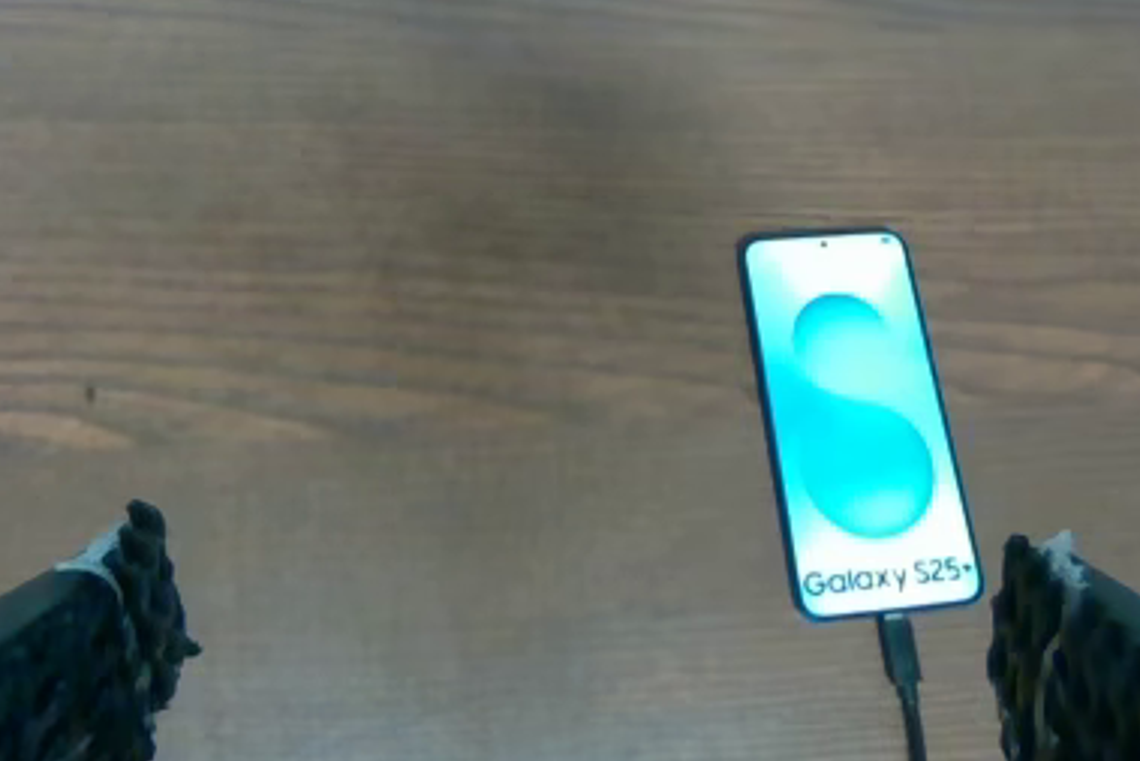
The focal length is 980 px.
Prompt: The length of the phone is what? In inches, please.
Response: 6

Prompt: How far away does the phone sit from the point where this was shot? In inches, please.
Response: 15

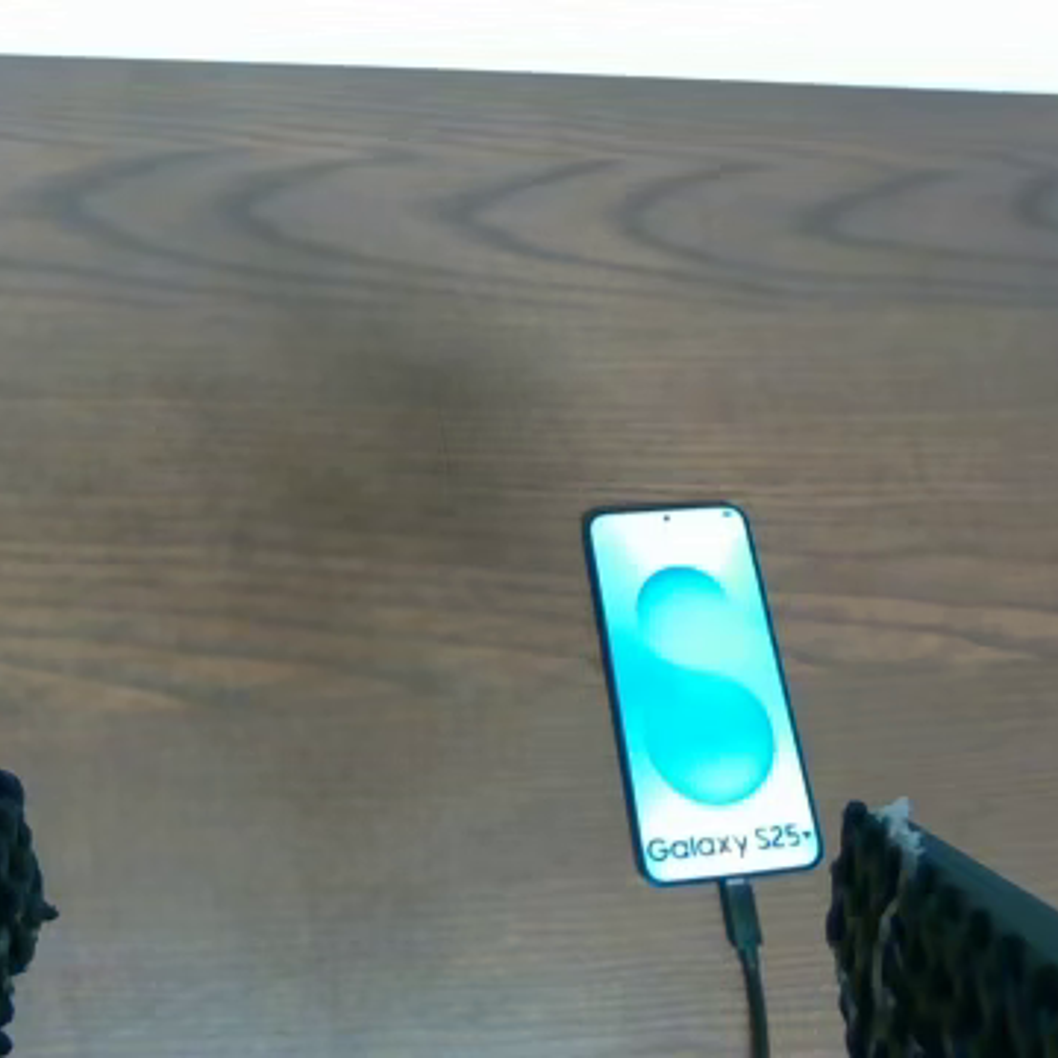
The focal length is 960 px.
Prompt: How far away does the phone sit from the point where this was shot? In inches, please.
Response: 15

